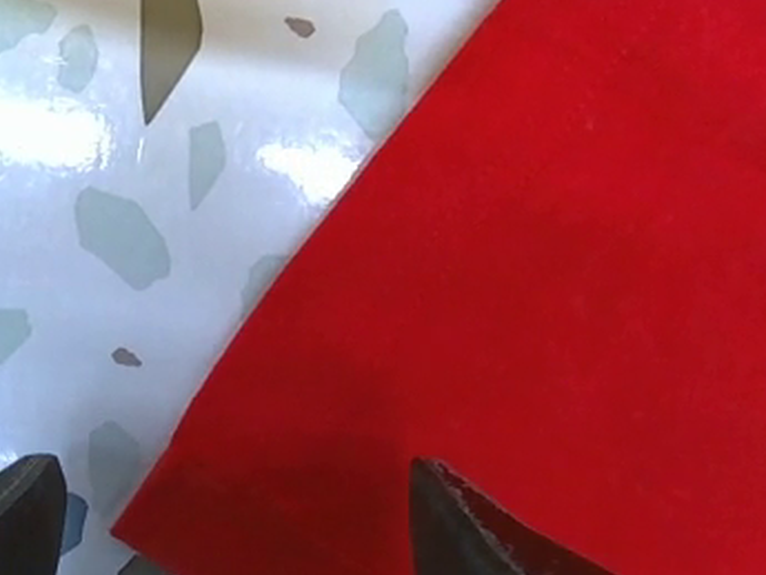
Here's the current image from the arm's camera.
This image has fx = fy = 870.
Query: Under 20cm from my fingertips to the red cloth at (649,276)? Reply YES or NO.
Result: YES
